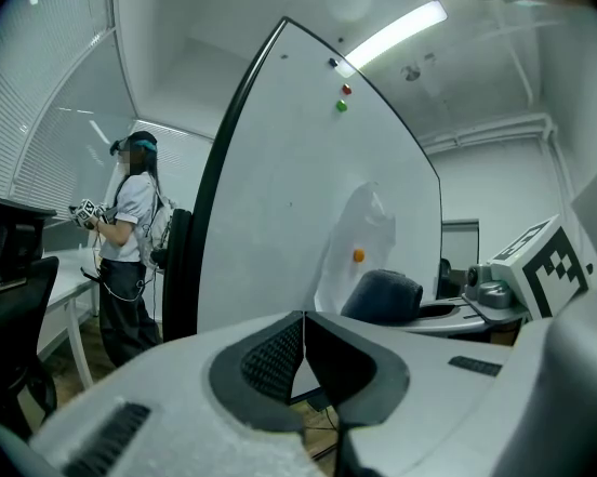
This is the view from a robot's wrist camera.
What's the distance to pixel (256, 334) from the camera position (inches)? No need to be exact. Number only.
=> 3
Report the depth value at pixel (374, 134). I need it in inches. No need to be exact. Number only.
=> 15
what is distance of pixel (193, 111) to the camera
I need it in inches. No need to be exact. Number only.
=> 63
